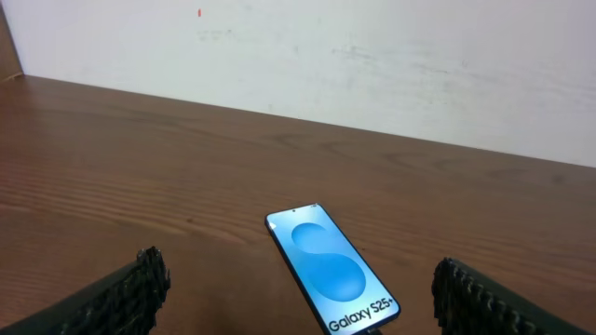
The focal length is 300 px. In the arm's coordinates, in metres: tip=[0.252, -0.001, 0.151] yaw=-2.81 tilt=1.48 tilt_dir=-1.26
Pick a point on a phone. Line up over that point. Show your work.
Phone: at (352, 303)
Spot straight below the gripper: below the picture
Error right in the picture ≈ 0.072 m
Error up in the picture ≈ 0.102 m
Picture right, in the arm's axes = (cos(yaw), sin(yaw)) = (cos(-2.81), sin(-2.81)) = (-0.946, -0.326)
Picture up, in the arm's axes = (-sin(yaw), cos(yaw)) = (0.326, -0.946)
Move = error right * picture right + error up * picture up = 0.072 * (-0.946, -0.326) + 0.102 * (0.326, -0.946) = (-0.035, -0.120) m
Target = tip + move = (0.252, -0.001) + (-0.035, -0.120) = (0.217, -0.121) m
Distance to move = sqrt((-0.035)^2 + (-0.120)^2) = 0.125 m
Lined up before moving (within 0.02 m)? 0.125 >= 0.02, so no
